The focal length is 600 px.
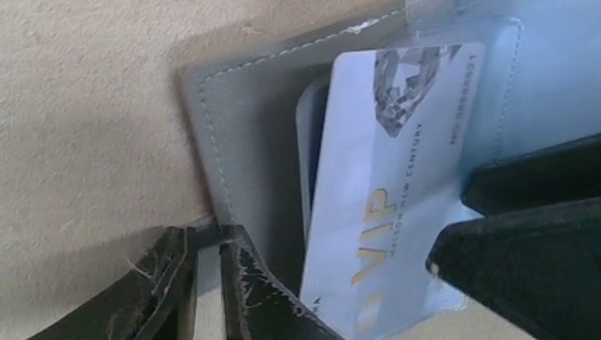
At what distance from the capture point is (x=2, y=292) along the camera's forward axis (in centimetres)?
13.6

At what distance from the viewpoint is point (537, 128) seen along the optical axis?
0.591 feet

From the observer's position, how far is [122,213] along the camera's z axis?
0.467ft

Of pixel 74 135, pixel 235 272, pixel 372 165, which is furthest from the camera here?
pixel 372 165

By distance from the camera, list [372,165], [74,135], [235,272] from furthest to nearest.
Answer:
[372,165]
[74,135]
[235,272]

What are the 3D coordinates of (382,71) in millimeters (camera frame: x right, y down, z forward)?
(18, -23, 139)

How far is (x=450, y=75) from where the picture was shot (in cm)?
15.3

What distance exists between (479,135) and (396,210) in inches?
1.27

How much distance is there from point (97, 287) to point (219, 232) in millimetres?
34

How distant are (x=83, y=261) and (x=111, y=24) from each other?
58 millimetres

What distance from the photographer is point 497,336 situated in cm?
22.0

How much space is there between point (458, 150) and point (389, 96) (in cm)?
3.4

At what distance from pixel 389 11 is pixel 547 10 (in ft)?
0.157

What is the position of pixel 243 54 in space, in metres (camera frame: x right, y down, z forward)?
(-0.014, -0.027, 0.140)

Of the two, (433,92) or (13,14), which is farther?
(433,92)

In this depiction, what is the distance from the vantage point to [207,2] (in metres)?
0.132

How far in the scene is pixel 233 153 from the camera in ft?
0.483

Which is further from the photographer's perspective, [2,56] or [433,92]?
[433,92]

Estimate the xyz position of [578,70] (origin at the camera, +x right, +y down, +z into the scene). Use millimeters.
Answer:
(80, -29, 180)

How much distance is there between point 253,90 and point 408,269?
0.232 ft

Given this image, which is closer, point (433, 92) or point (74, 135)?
point (74, 135)

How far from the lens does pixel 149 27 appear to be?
0.129m

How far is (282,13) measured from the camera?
0.141m
